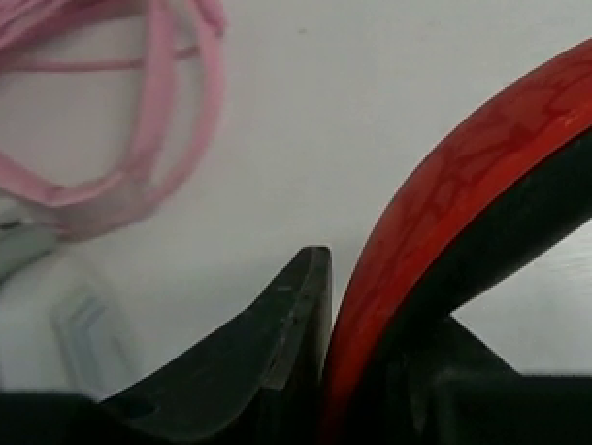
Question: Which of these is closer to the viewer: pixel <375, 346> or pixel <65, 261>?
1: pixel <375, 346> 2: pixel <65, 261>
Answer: 1

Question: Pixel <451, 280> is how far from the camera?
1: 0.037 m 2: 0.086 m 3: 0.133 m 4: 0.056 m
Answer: 2

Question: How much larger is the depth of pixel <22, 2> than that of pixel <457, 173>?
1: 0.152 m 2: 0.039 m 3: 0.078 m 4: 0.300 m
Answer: 4

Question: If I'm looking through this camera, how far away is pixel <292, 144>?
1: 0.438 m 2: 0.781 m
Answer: 1

